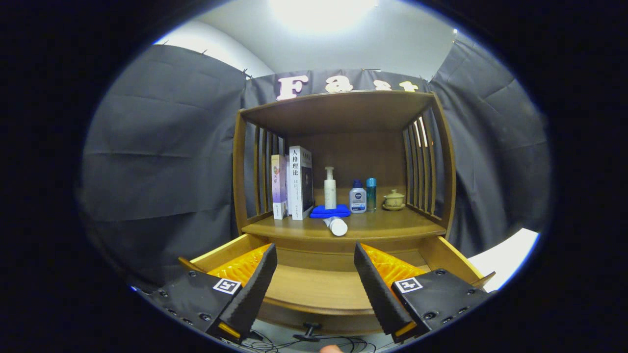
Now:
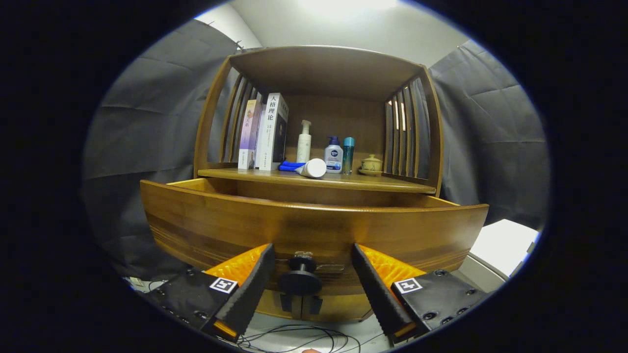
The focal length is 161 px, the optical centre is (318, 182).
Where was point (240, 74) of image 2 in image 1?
[256, 126]
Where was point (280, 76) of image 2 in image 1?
[297, 123]
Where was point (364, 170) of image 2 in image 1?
[387, 206]
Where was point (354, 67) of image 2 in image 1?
[365, 108]
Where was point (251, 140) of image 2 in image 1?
[282, 194]
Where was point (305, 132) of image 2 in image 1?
[329, 178]
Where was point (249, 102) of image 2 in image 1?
[273, 157]
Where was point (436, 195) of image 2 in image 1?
[447, 235]
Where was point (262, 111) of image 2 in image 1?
[286, 163]
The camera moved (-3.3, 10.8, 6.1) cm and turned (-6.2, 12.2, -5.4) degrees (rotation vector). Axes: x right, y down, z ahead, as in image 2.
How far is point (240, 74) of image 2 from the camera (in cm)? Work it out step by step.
Same point in image 1: (256, 126)
Lens distortion: too large to triangulate
Depth by eye ~ 35.8 cm
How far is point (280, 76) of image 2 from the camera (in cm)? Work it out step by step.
Same point in image 1: (297, 123)
Lens distortion: too large to triangulate
Depth by eye ~ 43.3 cm
